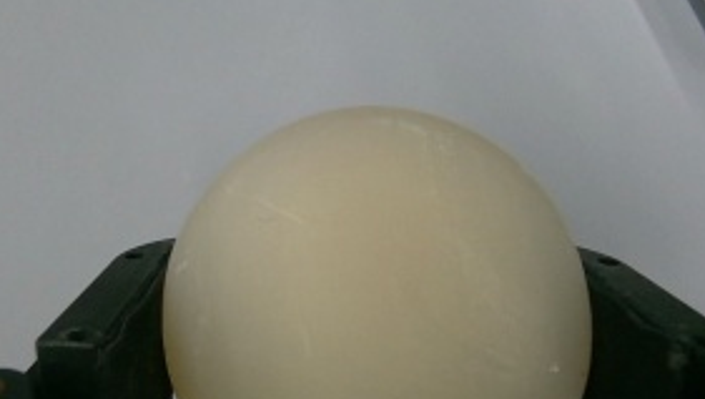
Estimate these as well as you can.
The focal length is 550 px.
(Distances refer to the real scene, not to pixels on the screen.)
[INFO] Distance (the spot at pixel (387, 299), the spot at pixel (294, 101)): 11.0 centimetres
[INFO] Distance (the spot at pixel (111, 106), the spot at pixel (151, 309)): 11.3 centimetres
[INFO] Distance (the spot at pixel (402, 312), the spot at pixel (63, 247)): 12.1 centimetres
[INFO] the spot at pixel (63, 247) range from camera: 15.2 centimetres
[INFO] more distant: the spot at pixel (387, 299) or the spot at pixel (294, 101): the spot at pixel (294, 101)
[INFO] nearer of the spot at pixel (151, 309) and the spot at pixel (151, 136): the spot at pixel (151, 309)
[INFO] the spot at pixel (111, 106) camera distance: 16.7 centimetres
